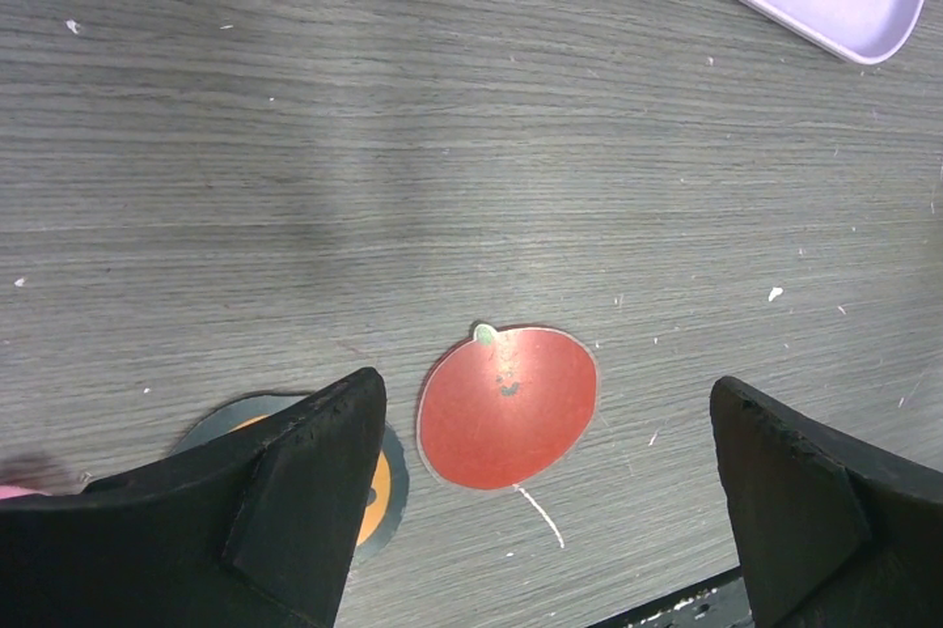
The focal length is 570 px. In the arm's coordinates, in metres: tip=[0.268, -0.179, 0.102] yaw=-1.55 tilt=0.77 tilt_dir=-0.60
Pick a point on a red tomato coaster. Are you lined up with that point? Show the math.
Red tomato coaster: at (510, 391)
Spot straight below the gripper: (437, 310)
Gap right in the picture ≈ 0.030 m
Gap up in the picture ≈ -0.042 m
Picture right, in the arm's axes = (cos(yaw), sin(yaw)) = (cos(-1.55), sin(-1.55)) = (0.021, -1.000)
Picture up, in the arm's axes = (-sin(yaw), cos(yaw)) = (1.000, 0.021)
Move = gap right × picture right + gap up × picture up = 0.030 × (0.021, -1.000) + (-0.042) × (1.000, 0.021) = (-0.041, -0.031) m
Goal = tip + move = (0.268, -0.179) + (-0.041, -0.031) = (0.227, -0.210) m
Length of the move = √((-0.041)² + (-0.031)²) = 0.051 m
Lined up (within 0.02 m)? 0.051 ≥ 0.02, so no
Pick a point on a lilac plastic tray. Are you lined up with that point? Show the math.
Lilac plastic tray: at (857, 26)
Spot straight below the gripper: (437, 310)
Gap right in the picture ≈ 0.218 m
Gap up in the picture ≈ 0.124 m
Picture right, in the arm's axes = (cos(yaw), sin(yaw)) = (cos(-1.55), sin(-1.55)) = (0.021, -1.000)
Picture up, in the arm's axes = (-sin(yaw), cos(yaw)) = (1.000, 0.021)
Move = gap right × picture right + gap up × picture up = 0.218 × (0.021, -1.000) + 0.124 × (1.000, 0.021) = (0.129, -0.215) m
Goal = tip + move = (0.268, -0.179) + (0.129, -0.215) = (0.397, -0.394) m
Length of the move = √(0.129² + (-0.215)²) = 0.251 m
Lined up (within 0.02 m)? 0.251 ≥ 0.02, so no
